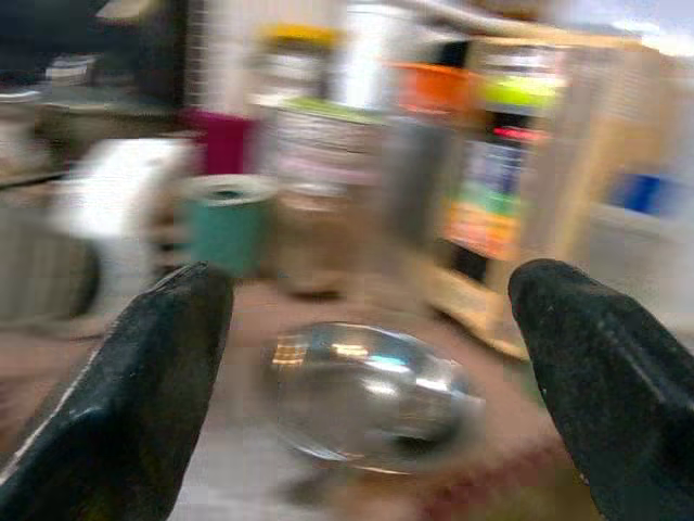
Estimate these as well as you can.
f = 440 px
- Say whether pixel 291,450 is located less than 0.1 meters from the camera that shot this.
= No
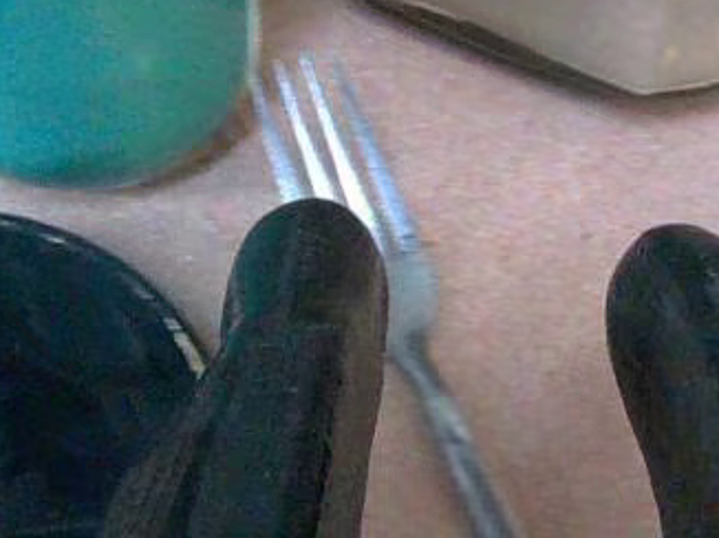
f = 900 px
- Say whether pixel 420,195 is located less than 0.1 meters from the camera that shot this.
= No
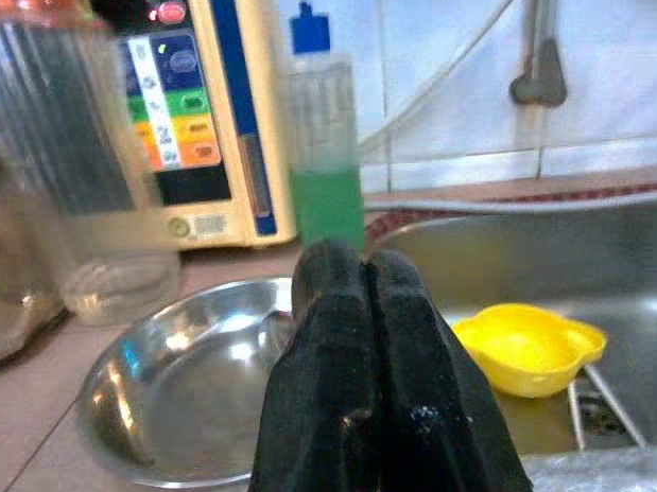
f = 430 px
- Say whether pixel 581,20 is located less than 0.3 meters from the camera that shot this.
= No
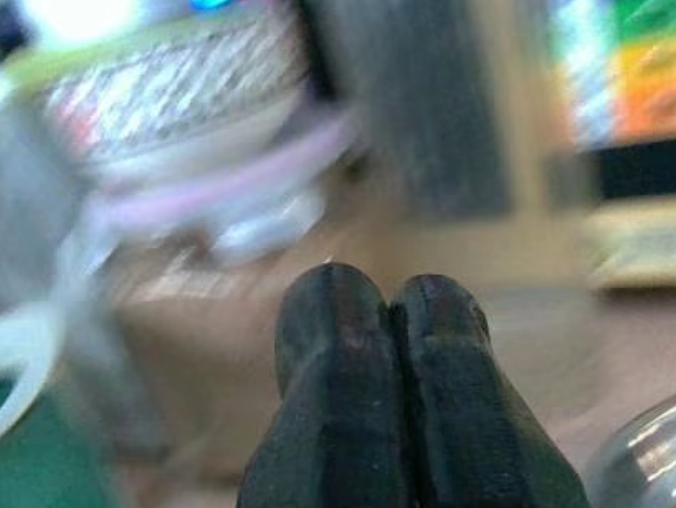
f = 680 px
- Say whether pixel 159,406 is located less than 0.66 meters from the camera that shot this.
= Yes
